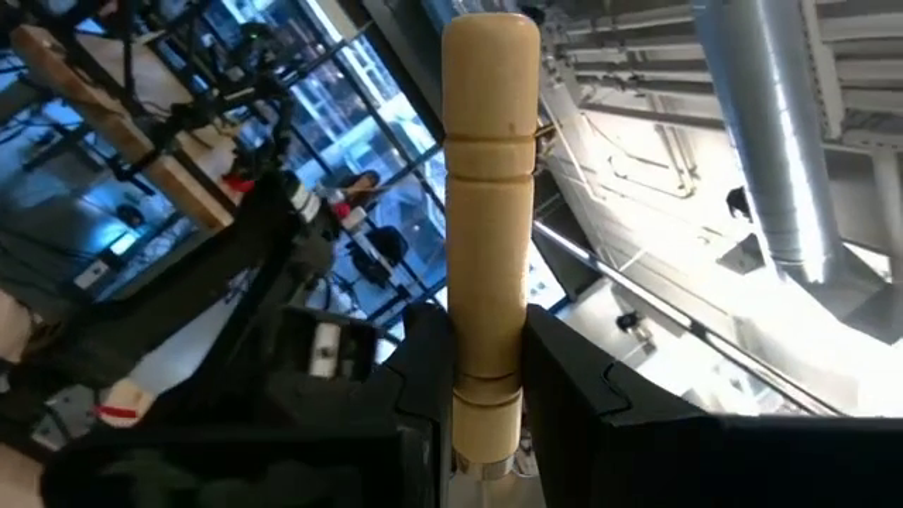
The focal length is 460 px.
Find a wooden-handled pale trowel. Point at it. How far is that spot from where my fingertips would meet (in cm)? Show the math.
Where the fingertips would meet: pixel (493, 328), depth ≈ 10.9 cm
Wooden-handled pale trowel: pixel (490, 212), depth ≈ 8.7 cm
Ahead = object depth - fingertip depth = 8.7 - 10.9 = -2.2 cm
Right of the fingertips ≈ -0.3 cm
Down from the fingertips ≈ -2.6 cm
Total distance = √(ahead² + right² + down²) = √((-2.2)² + (-0.3)² + (-2.6)²) = 3.4 cm
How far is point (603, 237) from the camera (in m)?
5.044
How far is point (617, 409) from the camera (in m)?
0.061
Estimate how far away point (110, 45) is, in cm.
144.7
